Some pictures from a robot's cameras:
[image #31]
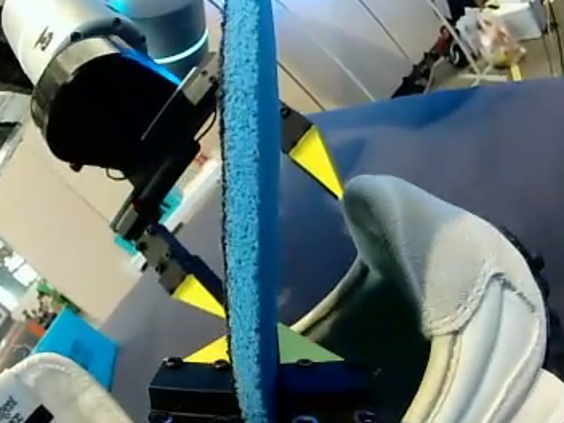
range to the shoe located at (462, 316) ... 6.9 centimetres
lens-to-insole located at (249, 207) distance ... 5.8 centimetres
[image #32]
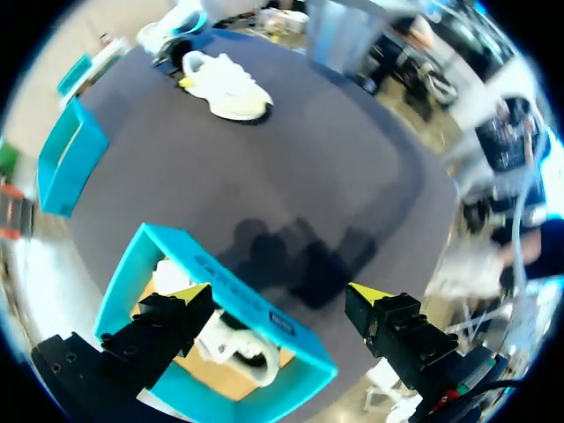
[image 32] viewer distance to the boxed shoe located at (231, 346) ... 22.2 centimetres
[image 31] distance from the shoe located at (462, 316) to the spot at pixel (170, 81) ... 18.2 centimetres
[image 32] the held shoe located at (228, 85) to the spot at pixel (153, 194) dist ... 29.7 centimetres
